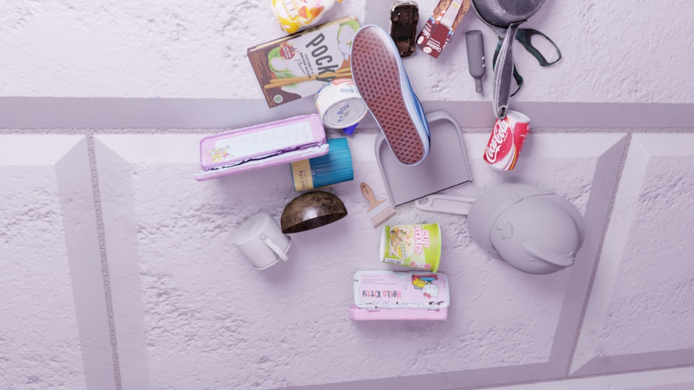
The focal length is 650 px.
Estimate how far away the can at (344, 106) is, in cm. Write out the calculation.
Edges: (329, 82), (349, 126)
Physical size ≈ 8.3 cm
Size in the image = √((349 - 329)² + (126 - 82)²) = 48 px
Depth = focal length × physical size / size in the image = 650 × 8.3 / 48 = 112.4 cm
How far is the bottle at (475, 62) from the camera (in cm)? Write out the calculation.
Edges: (473, 30), (479, 93)
Physical size ≈ 11.4 cm
Size in the image = √((479 - 473)² + (93 - 30)²) = 63 px
Depth = focal length × physical size / size in the image = 650 × 11.4 / 63 = 117.6 cm
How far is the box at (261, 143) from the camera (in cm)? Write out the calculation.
Edges: (200, 158), (325, 132)
Physical size ≈ 21.1 cm
Size in the image = √((325 - 200)² + (158 - 132)²) = 128 px
Depth = focal length × physical size / size in the image = 650 × 21.1 / 128 = 107.1 cm
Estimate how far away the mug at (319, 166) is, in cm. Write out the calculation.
Edges: (290, 170), (351, 156)
Physical size ≈ 11.1 cm
Size in the image = √((351 - 290)² + (170 - 156)²) = 63 px
Depth = focal length × physical size / size in the image = 650 × 11.1 / 63 = 114.5 cm
